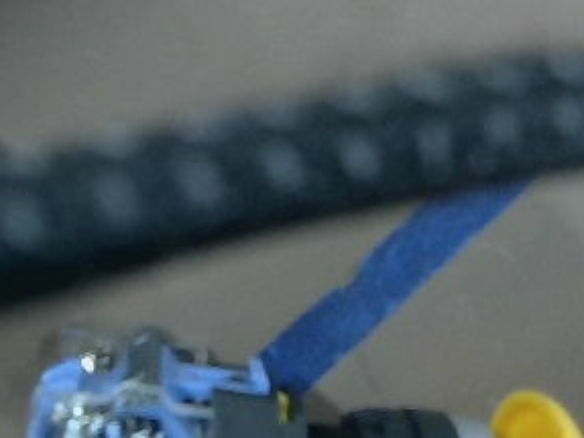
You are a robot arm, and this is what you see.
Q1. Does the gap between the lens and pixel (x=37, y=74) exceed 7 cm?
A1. Yes.

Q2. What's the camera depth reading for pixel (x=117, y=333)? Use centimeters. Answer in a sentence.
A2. I'd estimate 14.6 cm.

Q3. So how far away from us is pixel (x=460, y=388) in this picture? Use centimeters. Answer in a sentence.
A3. The camera is 15.9 cm from pixel (x=460, y=388).

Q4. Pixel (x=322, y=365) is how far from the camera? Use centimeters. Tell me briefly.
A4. Roughly 15.4 cm.

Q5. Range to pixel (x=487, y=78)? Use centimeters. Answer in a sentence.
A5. It's roughly 15.1 cm from the lens.

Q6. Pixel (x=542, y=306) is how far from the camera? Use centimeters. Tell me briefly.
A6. Looks like 15.9 cm.

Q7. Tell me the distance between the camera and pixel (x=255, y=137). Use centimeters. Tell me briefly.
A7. Approximately 14.5 cm.

